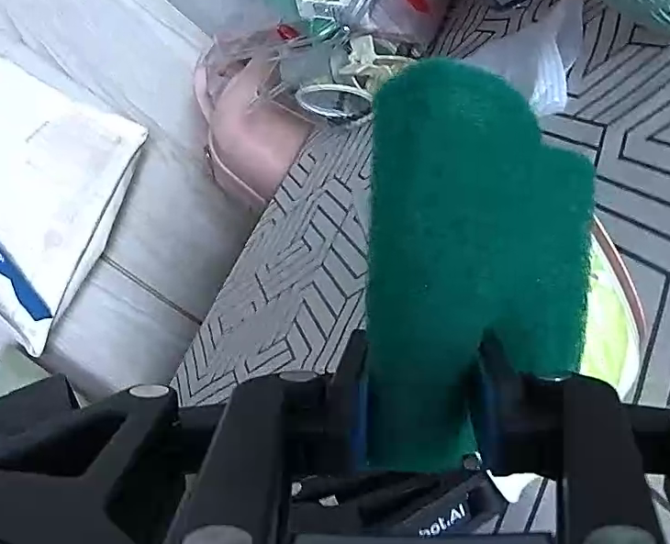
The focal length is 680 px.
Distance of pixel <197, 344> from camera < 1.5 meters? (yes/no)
yes

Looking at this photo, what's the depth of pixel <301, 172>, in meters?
Pixel <301, 172> sits about 0.619 meters away.

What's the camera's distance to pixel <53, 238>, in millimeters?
That's 780 millimeters.

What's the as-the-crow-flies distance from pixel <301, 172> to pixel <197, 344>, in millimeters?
Approximately 181 millimeters.

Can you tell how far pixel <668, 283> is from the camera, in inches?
It's roughly 9.0 inches from the lens.

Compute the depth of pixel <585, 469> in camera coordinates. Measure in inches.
Looks like 2.8 inches.

